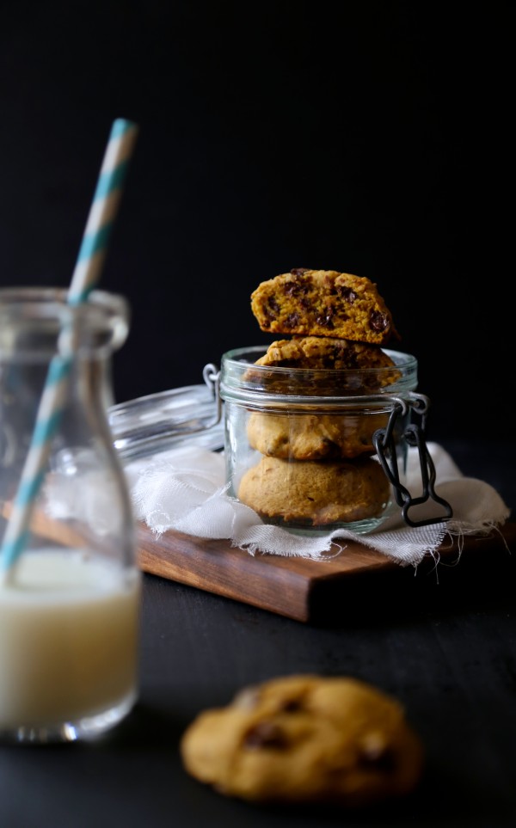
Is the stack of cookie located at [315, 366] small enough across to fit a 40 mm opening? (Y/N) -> N
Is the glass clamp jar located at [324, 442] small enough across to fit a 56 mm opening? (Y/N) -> N
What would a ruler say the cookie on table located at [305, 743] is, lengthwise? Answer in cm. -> About 8.3 cm
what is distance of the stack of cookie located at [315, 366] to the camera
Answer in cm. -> About 78.2 cm
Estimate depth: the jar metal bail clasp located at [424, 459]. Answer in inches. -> About 30.7 in
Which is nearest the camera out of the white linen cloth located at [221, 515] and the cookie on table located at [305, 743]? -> The cookie on table
